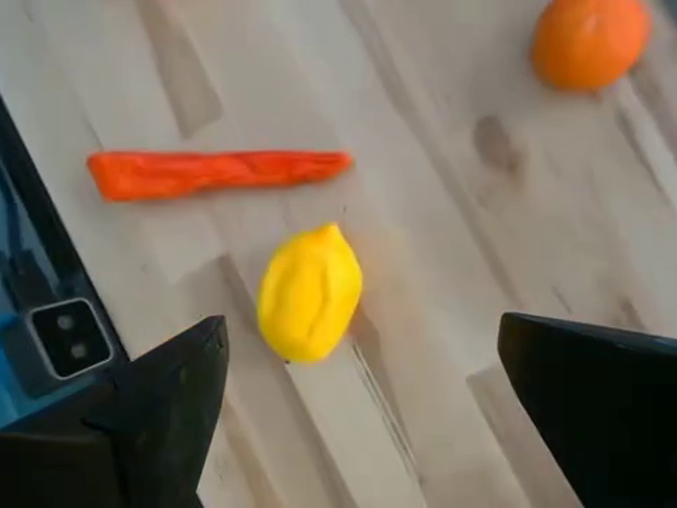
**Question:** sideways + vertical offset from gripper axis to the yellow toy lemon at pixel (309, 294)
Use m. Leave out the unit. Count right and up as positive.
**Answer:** (-0.018, -0.037)

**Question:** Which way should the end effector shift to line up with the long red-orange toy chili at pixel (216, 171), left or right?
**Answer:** left

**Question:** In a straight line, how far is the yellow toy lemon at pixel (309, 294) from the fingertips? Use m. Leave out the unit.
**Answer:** 0.107

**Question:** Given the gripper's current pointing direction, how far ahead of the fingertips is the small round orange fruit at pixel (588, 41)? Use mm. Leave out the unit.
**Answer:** 112

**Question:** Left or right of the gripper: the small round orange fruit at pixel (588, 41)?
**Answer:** right

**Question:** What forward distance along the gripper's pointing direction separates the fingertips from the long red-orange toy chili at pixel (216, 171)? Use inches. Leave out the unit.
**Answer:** 6.0

